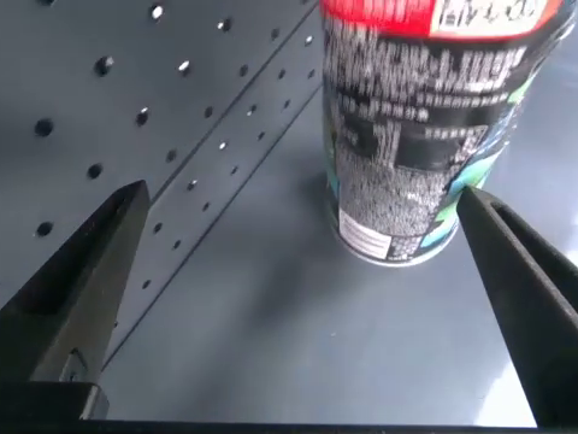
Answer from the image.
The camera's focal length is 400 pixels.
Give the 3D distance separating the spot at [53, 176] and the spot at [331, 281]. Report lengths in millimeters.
Approx. 131mm
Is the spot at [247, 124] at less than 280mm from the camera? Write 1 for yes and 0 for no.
1
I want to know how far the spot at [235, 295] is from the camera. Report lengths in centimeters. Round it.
Approx. 20cm
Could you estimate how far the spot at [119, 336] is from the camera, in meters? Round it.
Approx. 0.19m
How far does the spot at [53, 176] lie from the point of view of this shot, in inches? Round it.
Approx. 5in
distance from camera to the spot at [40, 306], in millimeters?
Approx. 77mm
